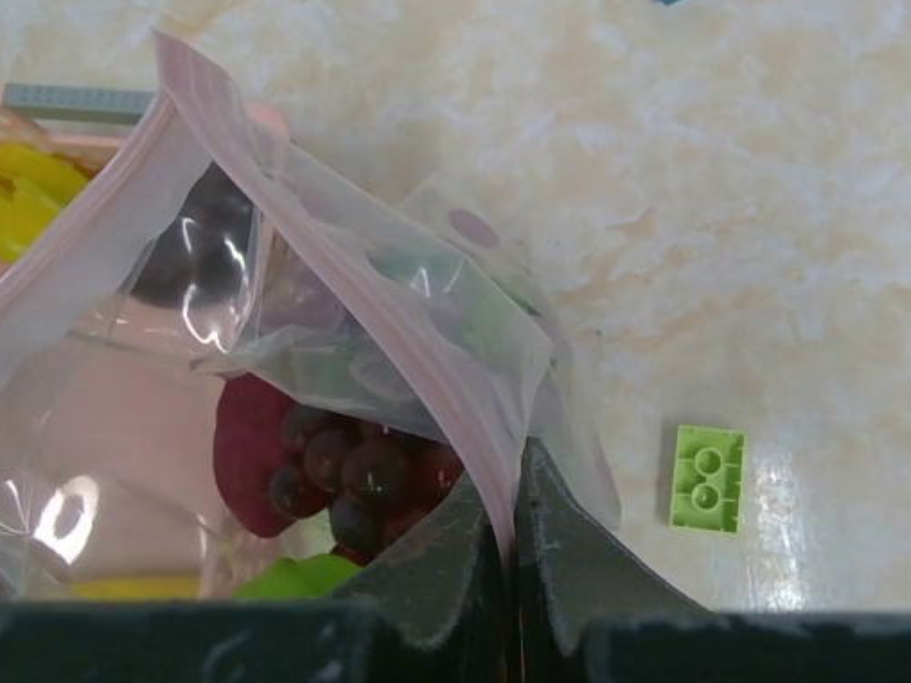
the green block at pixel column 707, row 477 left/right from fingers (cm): 8.4 right
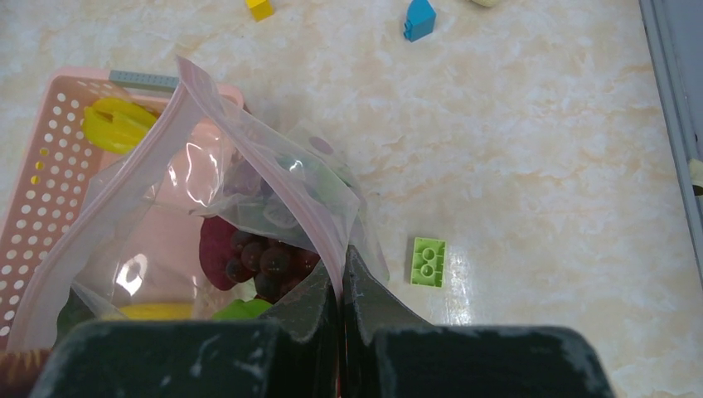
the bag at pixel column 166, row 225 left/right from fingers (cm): 20.2 left
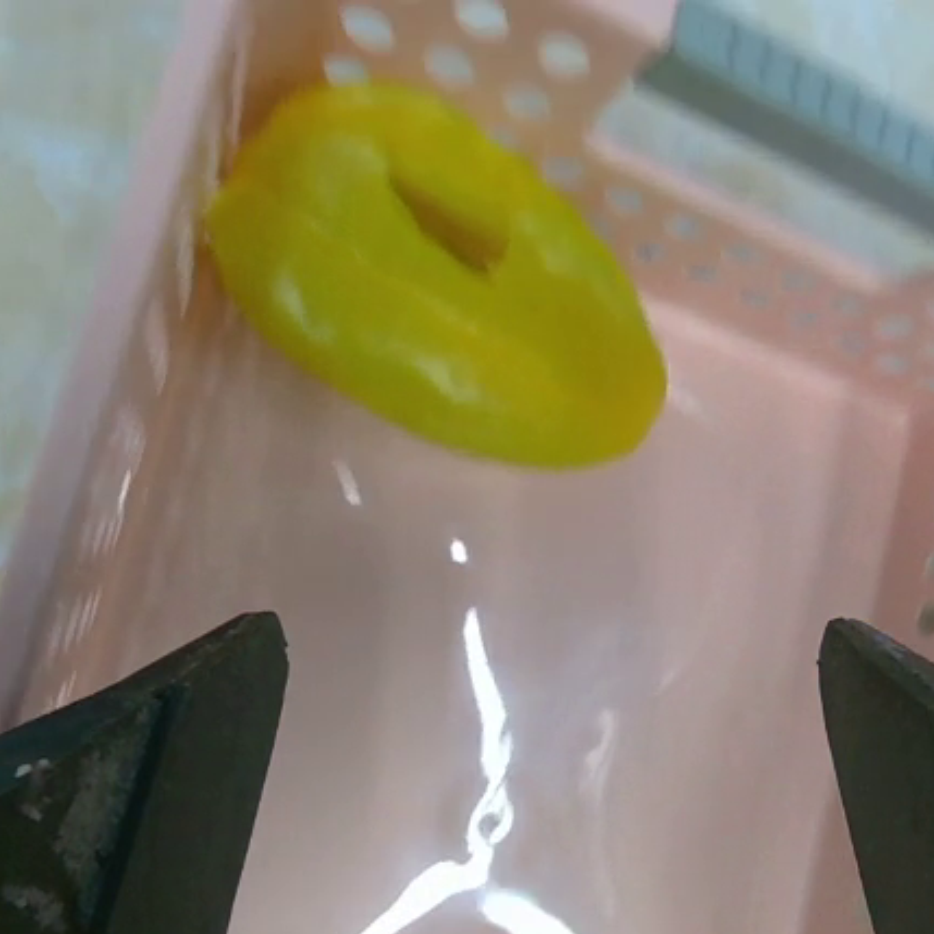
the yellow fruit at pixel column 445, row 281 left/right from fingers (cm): 1.7 left
